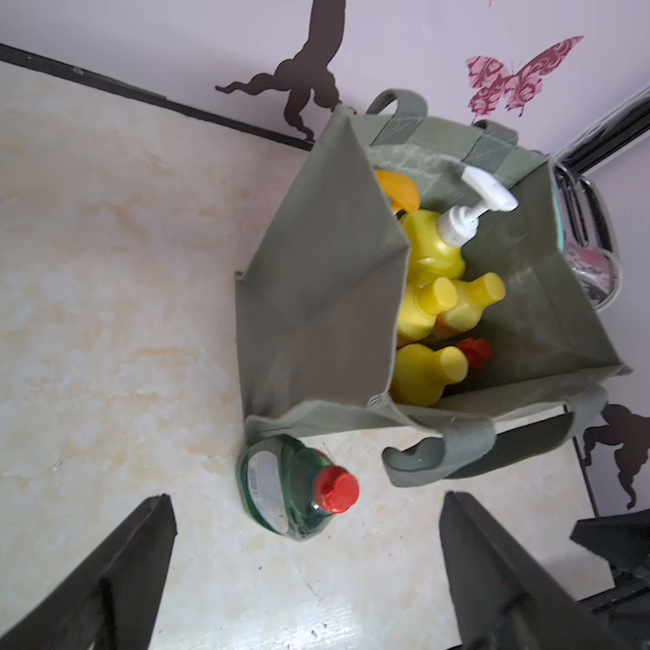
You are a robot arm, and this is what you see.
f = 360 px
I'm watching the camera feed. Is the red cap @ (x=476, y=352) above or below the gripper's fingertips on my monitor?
above

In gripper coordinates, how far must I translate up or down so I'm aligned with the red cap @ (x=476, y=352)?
0.11 meters down

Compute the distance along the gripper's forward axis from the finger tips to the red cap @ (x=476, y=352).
0.24 meters

